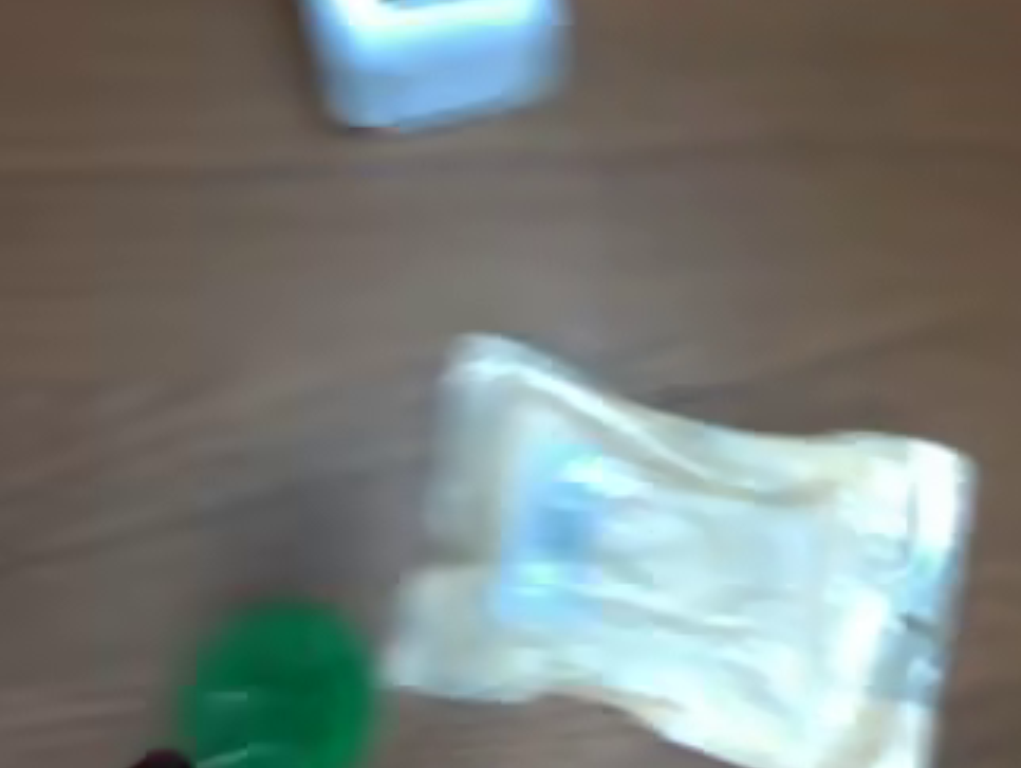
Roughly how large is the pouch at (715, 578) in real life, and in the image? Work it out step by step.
Physical span ≈ 25.0 cm
Edges: (426, 508), (953, 637)
Apparent span = √((953 − 426)² + (637 − 508)²) = 543 px
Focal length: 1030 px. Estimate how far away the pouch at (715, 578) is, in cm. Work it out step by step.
Distance from the camera = focal length × physical span / apparent span = 1030 × 25.0 / 543 = 47.4 cm
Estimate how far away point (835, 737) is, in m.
0.45
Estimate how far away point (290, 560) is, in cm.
42.1
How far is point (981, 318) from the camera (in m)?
0.51
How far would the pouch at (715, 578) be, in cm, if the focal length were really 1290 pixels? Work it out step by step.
Distance from the camera = focal length × physical span / apparent span = 1290 × 25.0 / 543 = 59.4 cm
